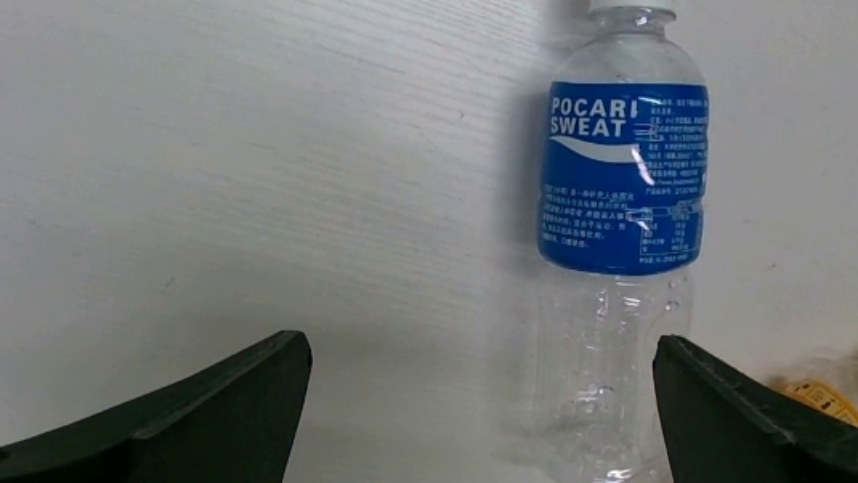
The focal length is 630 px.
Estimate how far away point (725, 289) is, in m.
0.309
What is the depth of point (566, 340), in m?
0.291
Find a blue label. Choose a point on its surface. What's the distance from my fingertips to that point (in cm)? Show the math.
Where the fingertips would meet: pixel (478, 348), depth ≈ 14.9 cm
Blue label: pixel (629, 143), depth ≈ 21.4 cm
Forward = object depth − fingertip depth = 21.4 − 14.9 = 6.5 cm
Right of the fingertips ≈ 4.9 cm
Down from the fingertips ≈ -6.2 cm
Total distance = √(forward² + right² + down²) = √(6.5² + 4.9² + (-6.2)²) = 10.2 cm
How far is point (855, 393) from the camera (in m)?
0.311
